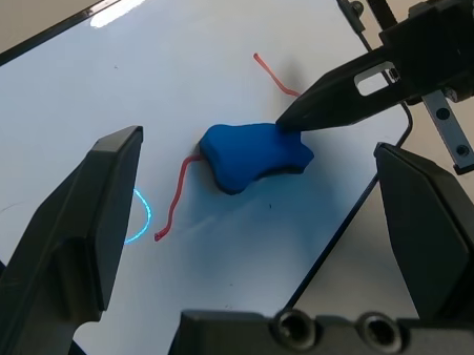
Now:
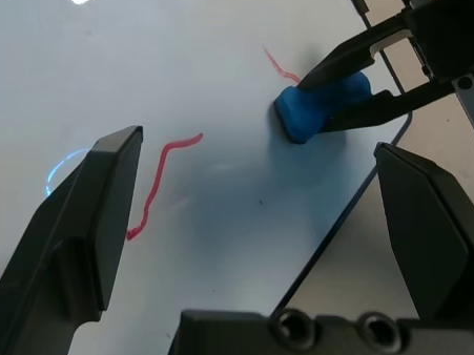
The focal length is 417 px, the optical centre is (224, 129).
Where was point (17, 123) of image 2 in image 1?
[60, 147]
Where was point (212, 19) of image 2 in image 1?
[221, 48]
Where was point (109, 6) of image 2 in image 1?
[132, 44]
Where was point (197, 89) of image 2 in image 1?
[209, 111]
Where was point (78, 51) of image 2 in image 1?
[107, 84]
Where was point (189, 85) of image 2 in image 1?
[203, 108]
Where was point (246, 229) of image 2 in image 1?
[257, 233]
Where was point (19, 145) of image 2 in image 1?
[62, 165]
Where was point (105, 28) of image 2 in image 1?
[129, 63]
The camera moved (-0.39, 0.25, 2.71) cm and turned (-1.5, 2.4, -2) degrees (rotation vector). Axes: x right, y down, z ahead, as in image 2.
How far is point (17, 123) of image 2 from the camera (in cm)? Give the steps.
Same point in image 1: (60, 147)
Lens distortion: small
Without the rotation = (60, 147) rotated by (1.5, -2.4, 2) degrees = (39, 130)
Parallax in x = 39 − 17 = 22 px
Pixels from centre = 39 − 224 = -185 px
Depth = (focal length × move right − pixels from centre × move ahead) / parallax = (417 × (-0.39) − (-185) × 2.71) / 22 = (-162.63 − (-501.35)) / 22 = 338.72 / 22 = 15.4 cm
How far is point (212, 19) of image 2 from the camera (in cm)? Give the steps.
Same point in image 1: (221, 48)
Lens distortion: small
Without the rotation = (221, 48) rotated by (1.5, -2.4, 2) degrees = (206, 36)
Parallax in y = 36 − 19 = 17 px
Pixels from centre = 36 − 129 = -93 px
Depth = (focal length × move down − pixels from centre × move ahead) / parallax = (417 × 0.25 − (-93) × 2.71) / 17 = (104.25 − (-252.03)) / 17 = 356.28 / 17 = 21.0 cm
